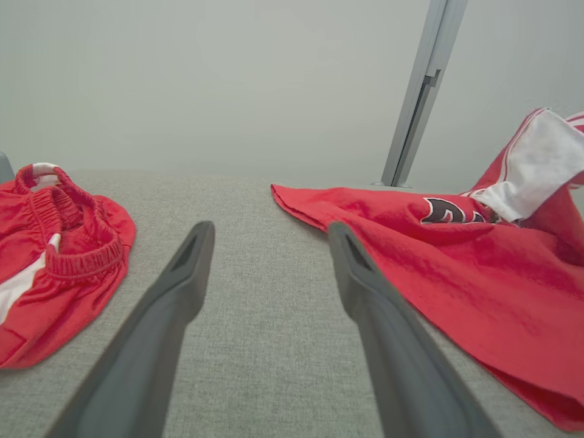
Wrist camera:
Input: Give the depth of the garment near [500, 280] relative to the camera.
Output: 26.1 centimeters
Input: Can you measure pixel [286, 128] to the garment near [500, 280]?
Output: 52.5 centimeters
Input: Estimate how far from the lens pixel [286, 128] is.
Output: 67.5 centimeters
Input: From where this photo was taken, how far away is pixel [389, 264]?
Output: 26.1 centimeters
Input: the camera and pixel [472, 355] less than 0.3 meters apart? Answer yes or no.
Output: Yes
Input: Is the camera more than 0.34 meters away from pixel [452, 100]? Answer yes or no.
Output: Yes
